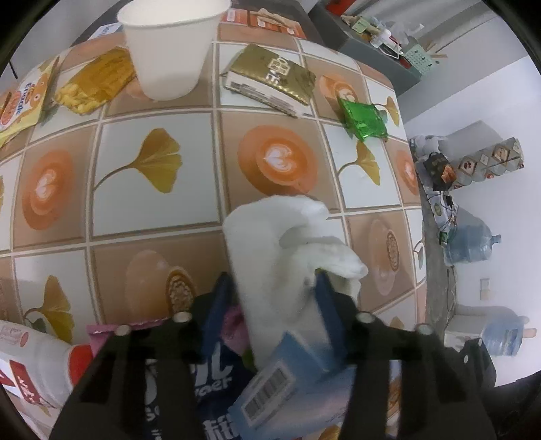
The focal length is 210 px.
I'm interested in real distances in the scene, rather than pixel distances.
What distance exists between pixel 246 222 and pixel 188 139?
3.07 inches

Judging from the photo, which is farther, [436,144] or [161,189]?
[436,144]

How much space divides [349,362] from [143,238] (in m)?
0.13

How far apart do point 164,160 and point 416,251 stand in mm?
274

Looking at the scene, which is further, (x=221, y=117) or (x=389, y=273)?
(x=389, y=273)

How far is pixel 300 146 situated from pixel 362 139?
0.07 metres

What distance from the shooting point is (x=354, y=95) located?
0.21 meters

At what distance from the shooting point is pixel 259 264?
0.12 meters

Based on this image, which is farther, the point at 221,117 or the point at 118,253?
the point at 221,117

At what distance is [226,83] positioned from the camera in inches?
5.67

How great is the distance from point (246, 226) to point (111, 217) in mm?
93

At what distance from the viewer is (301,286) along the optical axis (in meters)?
0.12

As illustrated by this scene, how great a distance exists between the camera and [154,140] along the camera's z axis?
4.98 inches

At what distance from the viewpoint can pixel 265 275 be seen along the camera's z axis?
12.0cm

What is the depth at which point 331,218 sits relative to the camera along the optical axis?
6.61 inches

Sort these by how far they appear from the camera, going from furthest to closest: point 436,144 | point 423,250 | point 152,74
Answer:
1. point 436,144
2. point 423,250
3. point 152,74

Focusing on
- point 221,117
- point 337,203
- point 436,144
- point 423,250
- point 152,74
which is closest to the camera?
point 152,74

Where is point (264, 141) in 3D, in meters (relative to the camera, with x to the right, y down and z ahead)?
(-0.004, -0.070, 0.157)

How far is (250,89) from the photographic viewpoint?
0.480ft

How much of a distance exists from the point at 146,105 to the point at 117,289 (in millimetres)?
140

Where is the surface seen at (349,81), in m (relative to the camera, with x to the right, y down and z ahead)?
(0.103, -0.189, 0.205)

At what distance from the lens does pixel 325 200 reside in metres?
0.17

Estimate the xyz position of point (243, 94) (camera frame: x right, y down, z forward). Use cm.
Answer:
(-2.2, -11.7, 15.5)
